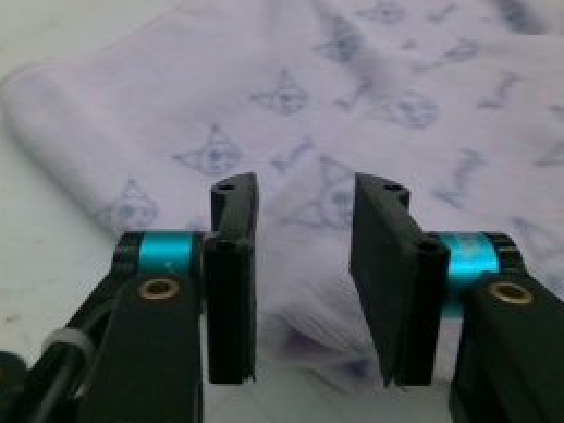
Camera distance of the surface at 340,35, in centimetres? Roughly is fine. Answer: 28
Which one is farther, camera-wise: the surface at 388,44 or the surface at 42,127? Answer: surface at 388,44
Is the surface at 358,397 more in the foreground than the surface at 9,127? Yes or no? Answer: yes
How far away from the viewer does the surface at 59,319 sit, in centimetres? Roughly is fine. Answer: 18
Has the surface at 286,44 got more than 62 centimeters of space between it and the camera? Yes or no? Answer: no
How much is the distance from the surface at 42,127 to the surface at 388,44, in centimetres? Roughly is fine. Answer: 19
